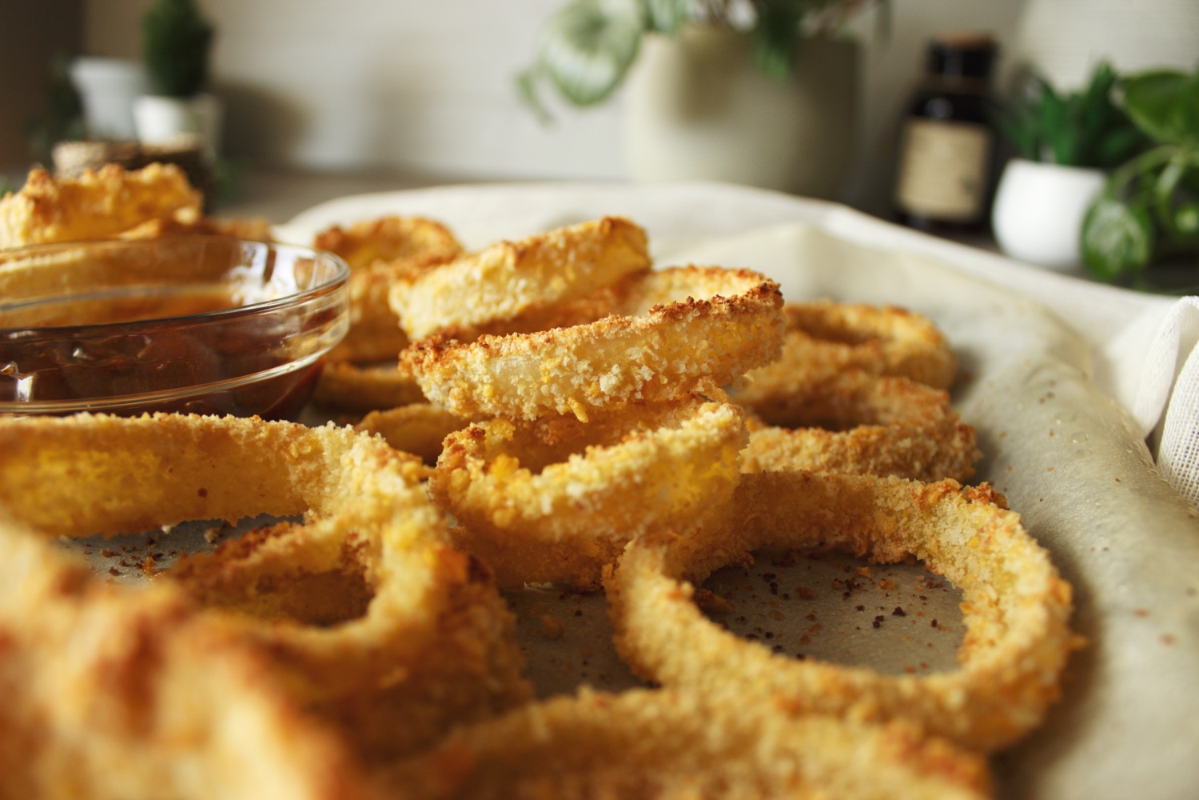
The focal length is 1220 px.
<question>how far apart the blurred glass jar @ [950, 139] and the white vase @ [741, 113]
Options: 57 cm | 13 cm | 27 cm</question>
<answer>13 cm</answer>
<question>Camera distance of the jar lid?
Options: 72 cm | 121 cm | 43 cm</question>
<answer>72 cm</answer>
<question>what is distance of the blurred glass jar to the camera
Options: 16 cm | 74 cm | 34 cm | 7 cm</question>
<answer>74 cm</answer>
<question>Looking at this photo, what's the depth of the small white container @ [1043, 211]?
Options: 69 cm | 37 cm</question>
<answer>69 cm</answer>
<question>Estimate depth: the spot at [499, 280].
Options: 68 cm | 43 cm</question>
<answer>43 cm</answer>
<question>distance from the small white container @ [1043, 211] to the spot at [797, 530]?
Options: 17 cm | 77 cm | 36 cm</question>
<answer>36 cm</answer>
